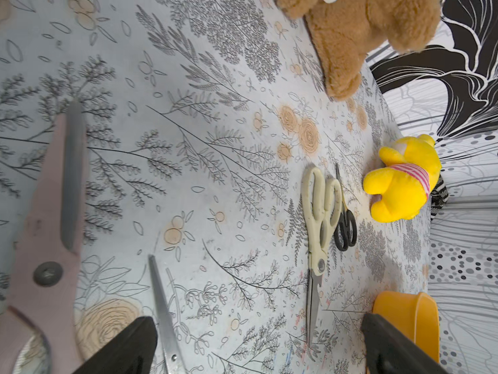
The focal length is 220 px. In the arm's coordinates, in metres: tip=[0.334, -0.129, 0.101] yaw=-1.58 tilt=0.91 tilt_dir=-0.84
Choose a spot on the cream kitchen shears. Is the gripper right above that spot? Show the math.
Cream kitchen shears: at (320, 264)
Where the gripper would land: (168, 282)
Offset right in the image ~ 0.183 m
Offset up in the image ~ -0.010 m, ignoring height (the point only appears above the landing spot because of the viewpoint)
Image right, in the arm's axes = (cos(yaw), sin(yaw)) = (cos(-1.58), sin(-1.58)) = (-0.009, -1.000)
Image up, in the arm's axes = (-sin(yaw), cos(yaw)) = (1.000, -0.009)
Move = offset right * image right + offset up * image up = 0.183 * (-0.009, -1.000) + (-0.010) * (1.000, -0.009) = (-0.012, -0.183) m
Goal = tip + move = (0.334, -0.129) + (-0.012, -0.183) = (0.322, -0.312) m
Length of the move = sqrt((-0.012)**2 + (-0.183)**2) = 0.183 m
Lined up (within 0.02 m)? 0.183 >= 0.02, so no
